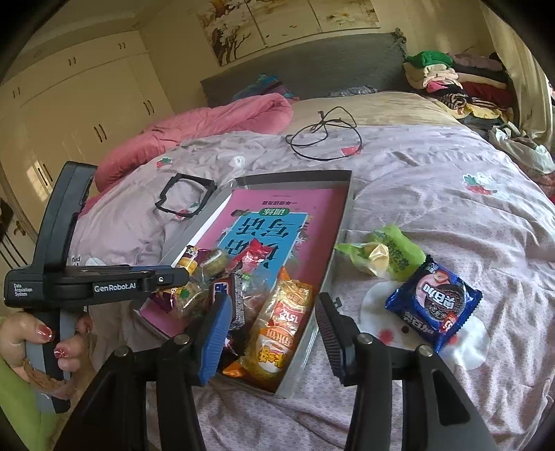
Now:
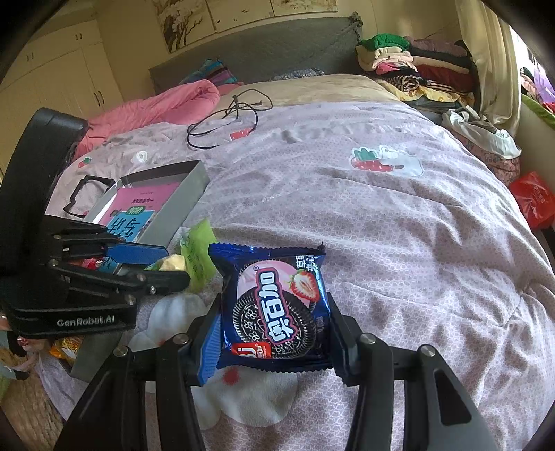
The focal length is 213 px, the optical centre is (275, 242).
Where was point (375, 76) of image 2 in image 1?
[426, 94]
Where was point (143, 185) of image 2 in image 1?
[269, 187]
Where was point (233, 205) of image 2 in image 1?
[402, 214]
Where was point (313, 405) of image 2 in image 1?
[497, 343]
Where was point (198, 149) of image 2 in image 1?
[312, 160]
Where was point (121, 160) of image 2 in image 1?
[216, 163]
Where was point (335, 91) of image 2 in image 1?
[405, 112]
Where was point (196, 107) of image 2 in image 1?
[274, 119]
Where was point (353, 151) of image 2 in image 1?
[463, 177]
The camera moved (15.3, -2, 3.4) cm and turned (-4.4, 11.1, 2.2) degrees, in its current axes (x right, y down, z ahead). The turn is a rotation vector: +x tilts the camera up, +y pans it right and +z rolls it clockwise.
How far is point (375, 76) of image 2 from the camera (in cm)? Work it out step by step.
Match in image 1: (426, 94)
Lens distortion: too large to triangulate
Depth: about 100.8 cm
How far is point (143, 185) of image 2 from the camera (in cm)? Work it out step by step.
Match in image 1: (269, 187)
Lens distortion: too large to triangulate
Depth: about 31.7 cm
